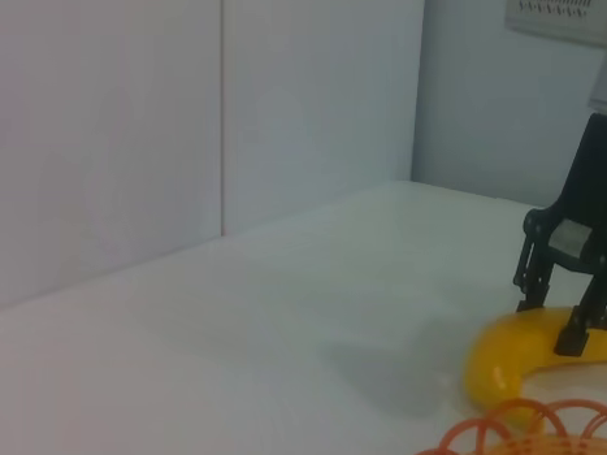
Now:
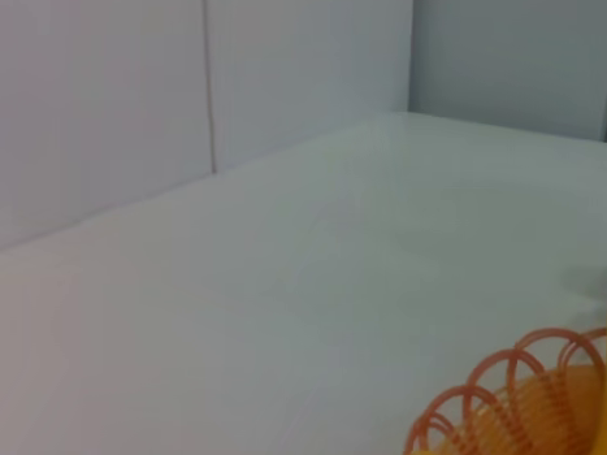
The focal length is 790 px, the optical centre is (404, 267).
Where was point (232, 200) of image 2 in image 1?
[237, 263]
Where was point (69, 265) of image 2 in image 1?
[83, 321]
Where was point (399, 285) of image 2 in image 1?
[389, 350]
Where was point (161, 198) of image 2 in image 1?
[172, 259]
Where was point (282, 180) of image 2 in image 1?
[286, 244]
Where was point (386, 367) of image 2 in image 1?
[372, 428]
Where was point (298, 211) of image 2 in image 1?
[299, 275]
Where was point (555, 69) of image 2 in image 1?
[550, 147]
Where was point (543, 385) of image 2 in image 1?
[511, 451]
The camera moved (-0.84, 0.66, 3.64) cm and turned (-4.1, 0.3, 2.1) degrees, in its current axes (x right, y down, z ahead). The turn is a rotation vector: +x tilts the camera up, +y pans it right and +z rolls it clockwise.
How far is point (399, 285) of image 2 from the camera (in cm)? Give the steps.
In image 1: (389, 350)
Lens distortion: small
Without the rotation = (389, 350) rotated by (4.1, -0.3, -2.1) degrees = (387, 294)
Disparity in x = 387 - 399 = -12 px
Pixels from centre = 387 - 404 = -17 px
Depth = (focal length · move right - pixels from centre · move ahead) / disparity = (790 · (-0.84) - (-17) · 3.64) / (-12) = (-663.6 - (-61.88)) / (-12) = -601.72 / (-12) = 50.1 cm
